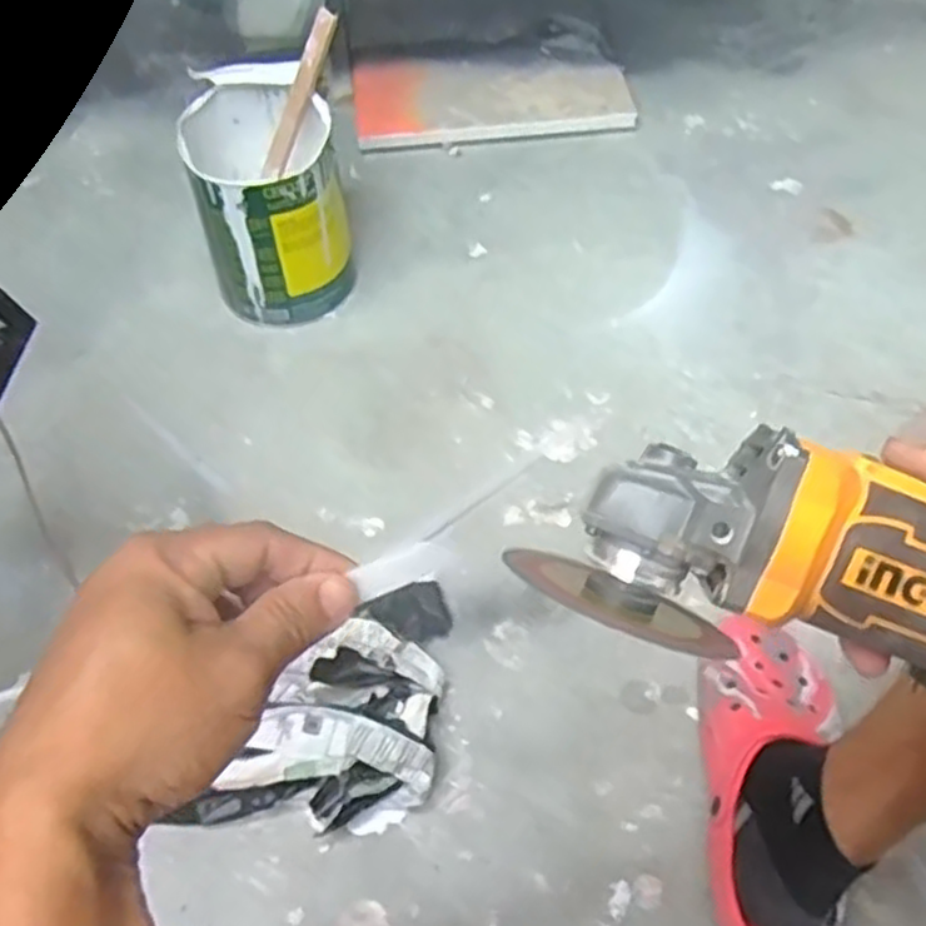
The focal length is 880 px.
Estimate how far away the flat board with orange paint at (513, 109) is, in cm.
124.5
